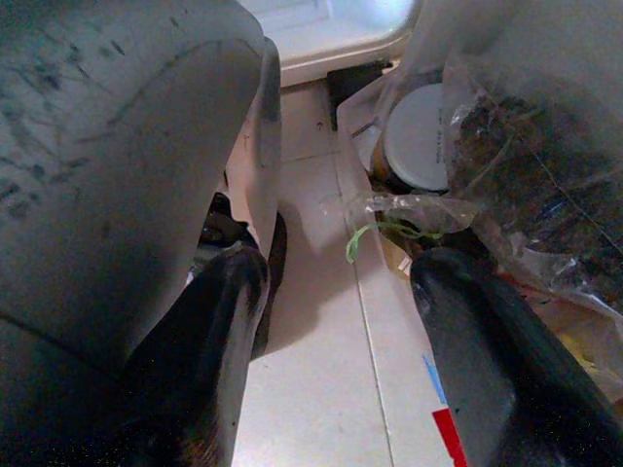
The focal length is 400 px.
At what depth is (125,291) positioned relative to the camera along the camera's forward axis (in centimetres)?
7.7

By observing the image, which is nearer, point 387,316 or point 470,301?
point 470,301

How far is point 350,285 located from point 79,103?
49.7 cm

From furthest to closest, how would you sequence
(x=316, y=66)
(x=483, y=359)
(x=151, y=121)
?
(x=316, y=66) > (x=151, y=121) > (x=483, y=359)

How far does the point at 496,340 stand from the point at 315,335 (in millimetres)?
498

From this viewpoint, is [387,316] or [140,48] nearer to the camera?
[140,48]

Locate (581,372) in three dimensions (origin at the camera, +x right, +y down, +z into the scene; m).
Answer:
(0.042, 0.022, 0.061)

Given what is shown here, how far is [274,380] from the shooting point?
1.772ft

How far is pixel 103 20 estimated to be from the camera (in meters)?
0.08

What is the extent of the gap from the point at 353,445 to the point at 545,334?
1.722 ft

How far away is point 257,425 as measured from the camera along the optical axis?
0.54 metres

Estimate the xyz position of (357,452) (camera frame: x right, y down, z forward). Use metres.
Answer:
(0.062, 0.294, 0.514)

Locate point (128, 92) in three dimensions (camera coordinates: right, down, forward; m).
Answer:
(-0.039, -0.029, 0.084)

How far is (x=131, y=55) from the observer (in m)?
0.09

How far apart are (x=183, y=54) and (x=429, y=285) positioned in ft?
0.28

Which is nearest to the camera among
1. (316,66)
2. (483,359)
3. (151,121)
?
(483,359)

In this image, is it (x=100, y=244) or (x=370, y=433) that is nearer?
(x=100, y=244)

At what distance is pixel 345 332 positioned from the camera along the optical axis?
1.783 ft

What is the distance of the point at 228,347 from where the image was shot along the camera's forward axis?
67 mm

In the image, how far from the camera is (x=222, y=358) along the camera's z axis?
0.06 meters

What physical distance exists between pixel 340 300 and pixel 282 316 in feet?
0.27

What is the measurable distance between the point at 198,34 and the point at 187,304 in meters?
0.08

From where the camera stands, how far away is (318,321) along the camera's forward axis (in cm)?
54.7
